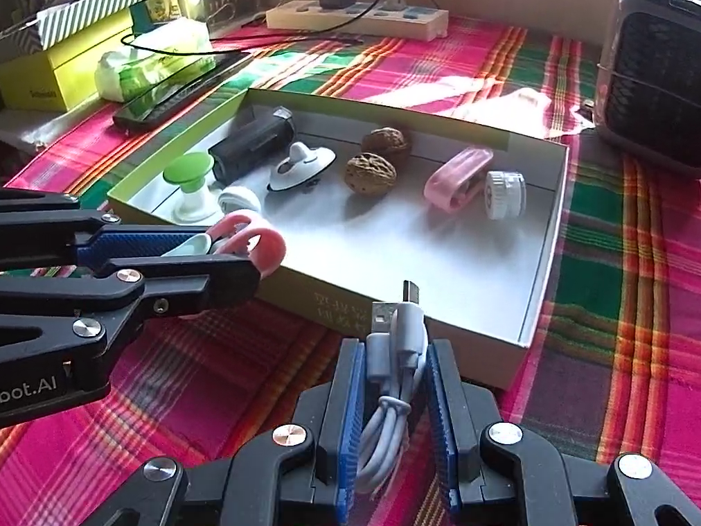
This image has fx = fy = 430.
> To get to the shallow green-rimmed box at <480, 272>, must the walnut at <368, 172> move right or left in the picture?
Right
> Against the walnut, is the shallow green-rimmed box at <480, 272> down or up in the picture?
Down
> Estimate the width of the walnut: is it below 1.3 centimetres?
No
